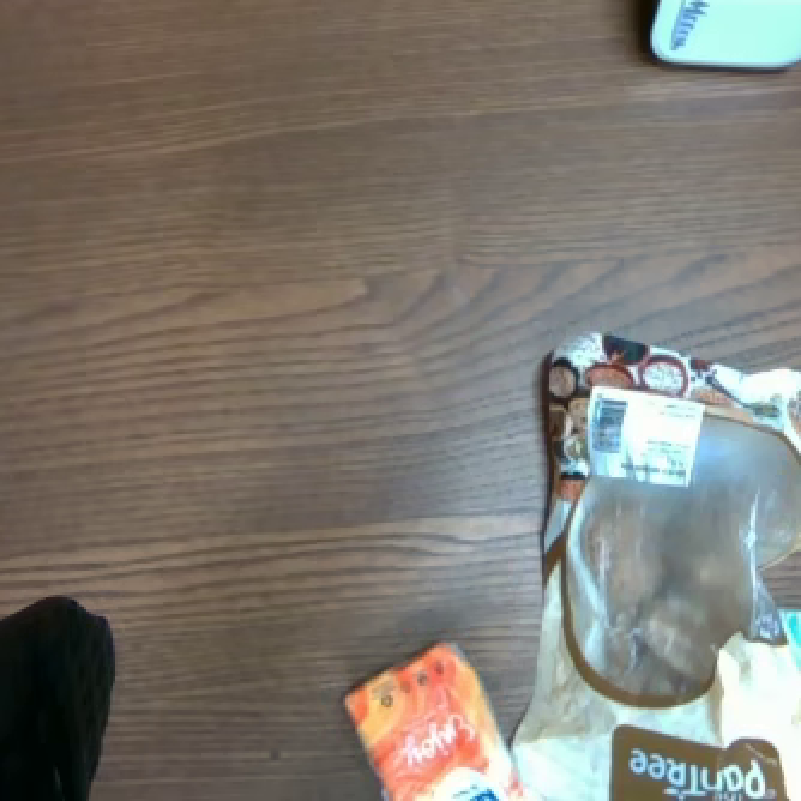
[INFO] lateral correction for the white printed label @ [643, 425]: Right
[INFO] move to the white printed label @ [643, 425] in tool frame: 0.071 m right; 0.091 m down; 0.212 m forward
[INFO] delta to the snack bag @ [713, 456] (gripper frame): 0.097 m right; 0.097 m down; 0.196 m forward
